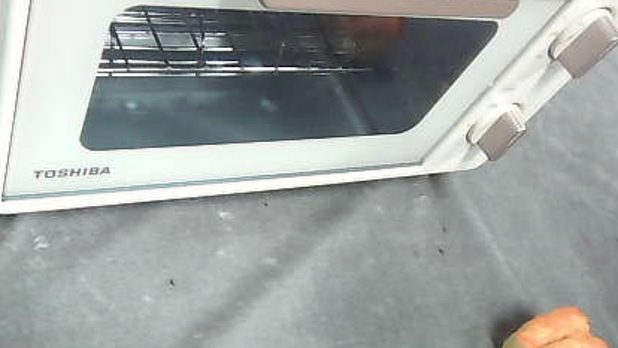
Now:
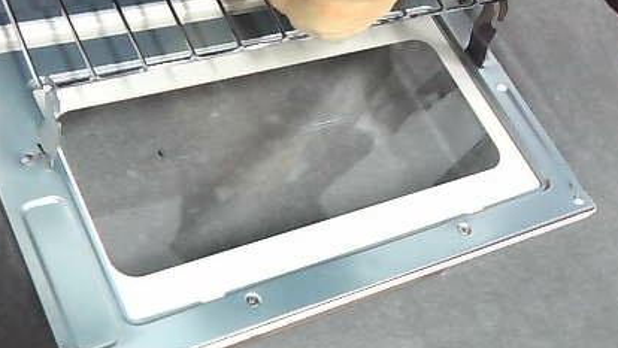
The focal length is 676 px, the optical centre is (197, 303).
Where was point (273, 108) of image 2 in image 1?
[271, 252]
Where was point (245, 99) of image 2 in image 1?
[247, 242]
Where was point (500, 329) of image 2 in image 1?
out of view
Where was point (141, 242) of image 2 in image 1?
out of view
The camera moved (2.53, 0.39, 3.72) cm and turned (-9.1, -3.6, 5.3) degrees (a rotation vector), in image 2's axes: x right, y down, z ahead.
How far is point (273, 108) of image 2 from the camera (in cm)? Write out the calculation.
Match in image 1: (271, 252)
Lens distortion: small
Without the rotation = (271, 252) rotated by (9.1, 3.6, -5.3) degrees = (307, 132)
Parallax in x = 307 − 273 = 34 px
Pixels from centre = 307 − 197 = 110 px
Depth = (focal length × move right − pixels from centre × move ahead) / parallax = (676 × 2.53 − 110 × 3.72) / 34 = (1710.28 − 409.2) / 34 = 1301.08 / 34 = 38.3 cm
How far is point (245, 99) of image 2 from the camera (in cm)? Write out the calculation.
Match in image 1: (247, 242)
Lens distortion: small
Without the rotation = (247, 242) rotated by (9.1, 3.6, -5.3) degrees = (281, 124)
Parallax in x = 281 − 245 = 36 px
Pixels from centre = 281 − 197 = 84 px
Depth = (focal length × move right − pixels from centre × move ahead) / parallax = (676 × 2.53 − 84 × 3.72) / 36 = (1710.28 − 312.48) / 36 = 1397.8 / 36 = 38.8 cm
